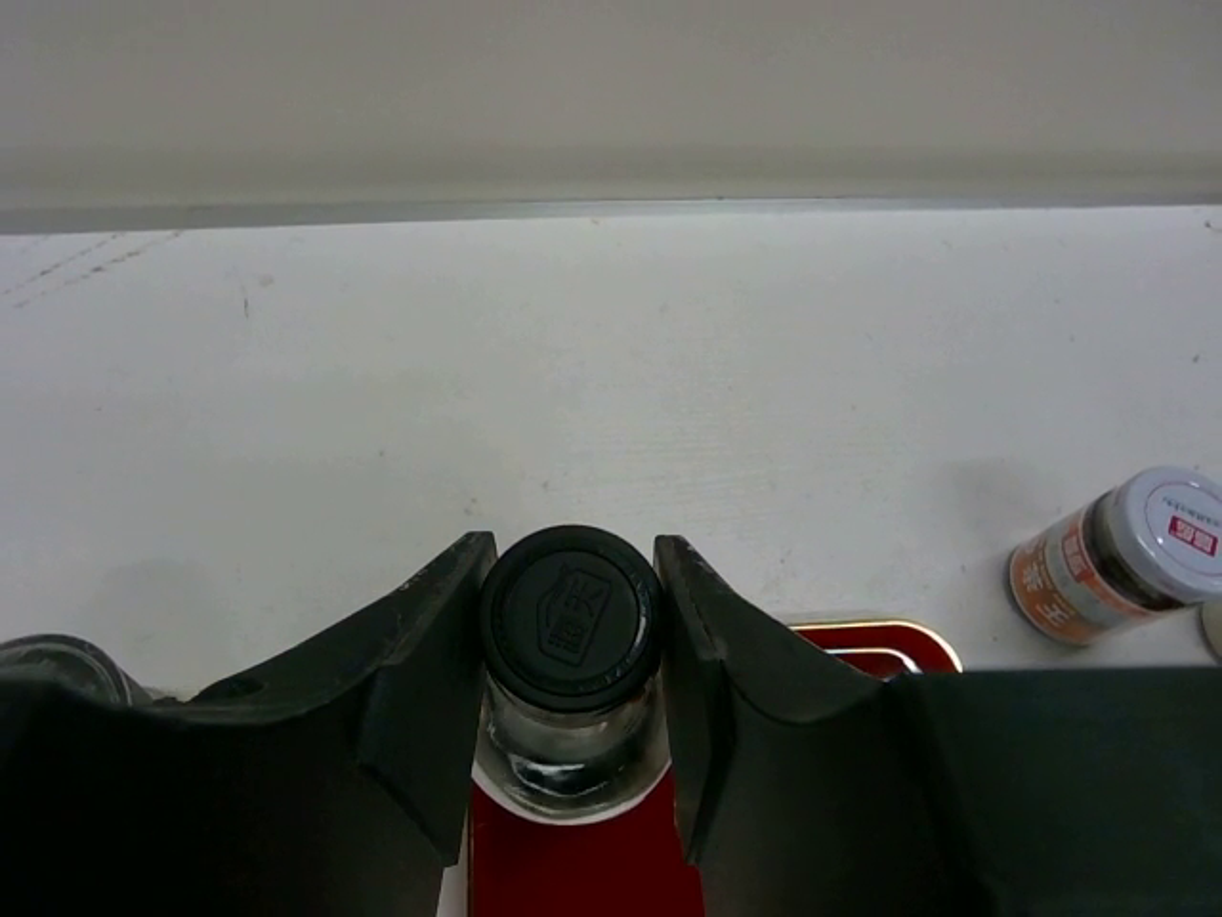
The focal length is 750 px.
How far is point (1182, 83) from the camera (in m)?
0.49
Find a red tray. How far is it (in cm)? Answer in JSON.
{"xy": [617, 868], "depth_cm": 32.6}
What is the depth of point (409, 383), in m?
0.43
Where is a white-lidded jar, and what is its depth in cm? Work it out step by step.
Position in the image: (1135, 558)
Opposite edges: (1102, 497), (1144, 622)
Span in the image = sqrt((1144 - 1102)^2 + (622 - 497)^2) = 132 px
True span: about 6.1 cm
Distance from the camera = focal length * true span / span in the image = 750 * 6.1 / 132 = 34.7 cm
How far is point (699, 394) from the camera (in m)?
0.45
